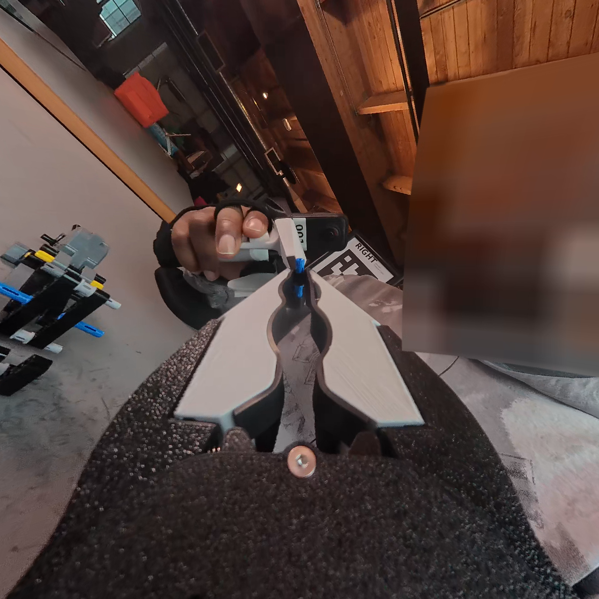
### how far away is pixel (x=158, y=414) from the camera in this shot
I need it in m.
Depth: 0.06m.

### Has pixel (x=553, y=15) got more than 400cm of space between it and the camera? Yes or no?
No.

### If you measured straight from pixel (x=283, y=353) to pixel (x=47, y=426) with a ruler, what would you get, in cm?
I'd say 27cm.

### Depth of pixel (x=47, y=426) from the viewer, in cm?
Looks like 14cm.

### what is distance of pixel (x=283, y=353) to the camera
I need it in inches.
The depth is 15in.

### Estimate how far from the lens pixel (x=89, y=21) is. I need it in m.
Around 3.00m.

